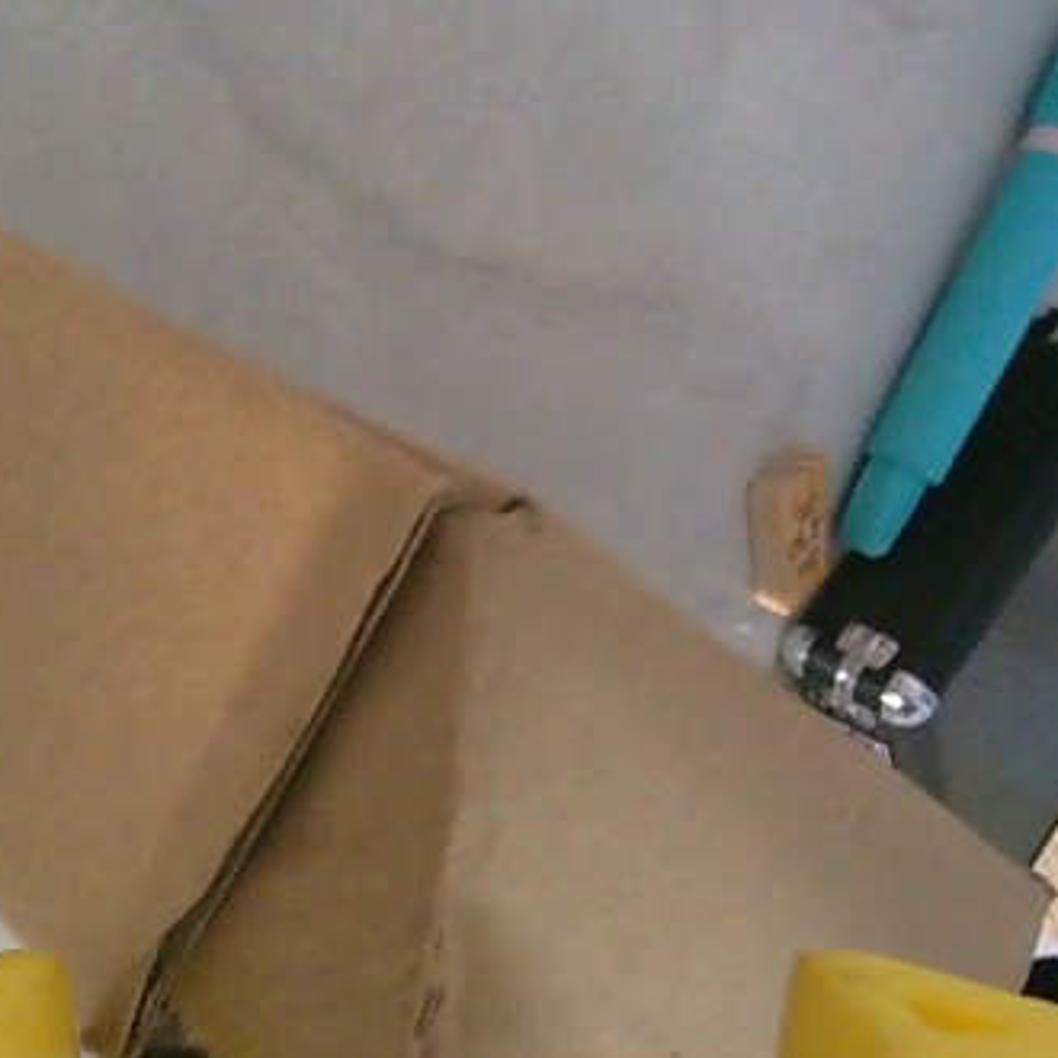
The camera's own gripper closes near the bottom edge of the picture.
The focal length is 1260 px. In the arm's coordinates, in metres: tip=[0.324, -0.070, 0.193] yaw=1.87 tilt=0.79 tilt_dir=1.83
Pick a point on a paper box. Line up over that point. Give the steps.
Paper box: pixel (386, 812)
Spot straight below the gripper: (429, 1017)
Gap right in the picture: about 0.004 m
Gap up in the picture: about 0.011 m
Picture right, in the arm's axes = (cos(yaw), sin(yaw)) = (cos(1.87), sin(1.87)) = (-0.295, 0.956)
Picture up, in the arm's axes = (-sin(yaw), cos(yaw)) = (-0.956, -0.295)
Move = gap right * picture right + gap up * picture up = 0.004 * (-0.295, 0.956) + 0.011 * (-0.956, -0.295) = (-0.012, 0.001) m
Goal = tip + move = (0.324, -0.070) + (-0.012, 0.001) = (0.312, -0.069) m
Distance to move = sqrt((-0.012)^2 + 0.001^2) = 0.012 m
Lined up before moving (within 0.02 m)? 0.012 < 0.02, so yes
